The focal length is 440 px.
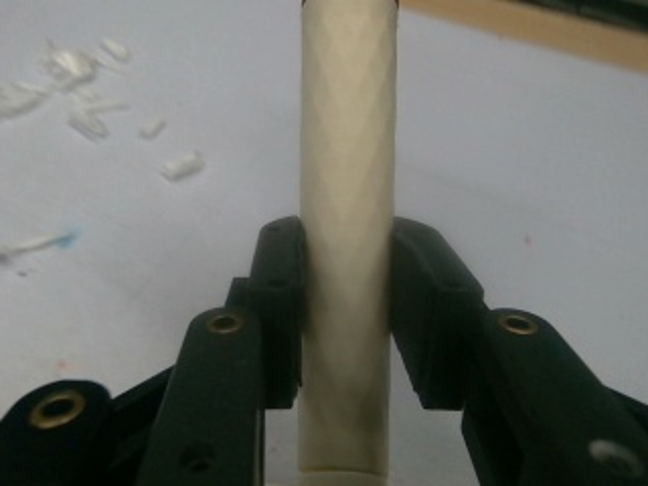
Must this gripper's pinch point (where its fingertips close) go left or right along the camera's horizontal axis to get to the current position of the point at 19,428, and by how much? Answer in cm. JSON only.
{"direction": "left", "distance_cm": 4.4}

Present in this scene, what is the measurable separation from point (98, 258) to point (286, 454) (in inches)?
4.50

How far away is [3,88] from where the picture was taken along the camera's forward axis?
253 millimetres

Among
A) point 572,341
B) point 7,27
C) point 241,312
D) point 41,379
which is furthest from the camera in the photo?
point 7,27

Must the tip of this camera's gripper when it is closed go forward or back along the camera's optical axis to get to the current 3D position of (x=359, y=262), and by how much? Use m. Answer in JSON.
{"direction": "back", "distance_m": 0.019}

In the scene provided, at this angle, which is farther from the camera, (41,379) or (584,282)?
(584,282)

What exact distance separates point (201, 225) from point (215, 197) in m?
0.018

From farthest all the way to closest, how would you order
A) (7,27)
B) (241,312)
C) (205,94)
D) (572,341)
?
(7,27) > (205,94) > (572,341) > (241,312)

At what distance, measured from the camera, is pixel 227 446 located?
0.164 feet

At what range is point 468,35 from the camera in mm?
306

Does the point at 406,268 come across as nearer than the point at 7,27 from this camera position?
Yes

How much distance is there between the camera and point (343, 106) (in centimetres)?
9.3

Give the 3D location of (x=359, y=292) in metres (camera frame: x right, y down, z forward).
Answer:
(0.007, 0.010, 0.094)

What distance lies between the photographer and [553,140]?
0.245m

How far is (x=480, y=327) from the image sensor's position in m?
0.075

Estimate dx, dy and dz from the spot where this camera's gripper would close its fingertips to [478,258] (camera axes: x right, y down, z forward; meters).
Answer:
(0.063, 0.000, 0.084)

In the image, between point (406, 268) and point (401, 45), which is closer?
point (406, 268)

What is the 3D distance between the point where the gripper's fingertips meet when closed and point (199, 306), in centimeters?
8.6

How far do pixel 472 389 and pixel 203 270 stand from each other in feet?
0.439

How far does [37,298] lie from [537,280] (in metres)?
0.209

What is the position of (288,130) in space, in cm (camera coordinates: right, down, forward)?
(-1.9, -6.1, 24.0)

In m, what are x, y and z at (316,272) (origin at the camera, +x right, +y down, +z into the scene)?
(-0.002, 0.006, 0.095)

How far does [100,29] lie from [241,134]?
150 millimetres

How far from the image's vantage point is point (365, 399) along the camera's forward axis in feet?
0.308

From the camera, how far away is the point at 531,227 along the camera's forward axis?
0.683ft

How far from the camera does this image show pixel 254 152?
229 millimetres
